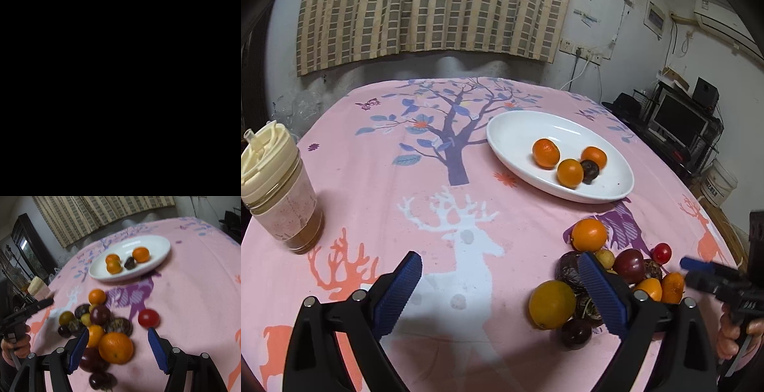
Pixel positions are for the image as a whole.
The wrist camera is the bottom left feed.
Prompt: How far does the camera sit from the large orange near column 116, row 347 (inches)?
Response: About 4 in from the camera.

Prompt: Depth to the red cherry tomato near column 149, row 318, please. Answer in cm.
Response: It's roughly 14 cm from the lens.

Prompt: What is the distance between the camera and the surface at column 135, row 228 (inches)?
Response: 22 in or so.

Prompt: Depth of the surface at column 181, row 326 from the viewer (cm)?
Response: The surface at column 181, row 326 sits about 13 cm away.

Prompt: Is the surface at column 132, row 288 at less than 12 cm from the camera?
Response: nope

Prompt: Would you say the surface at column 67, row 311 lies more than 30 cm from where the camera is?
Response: nope

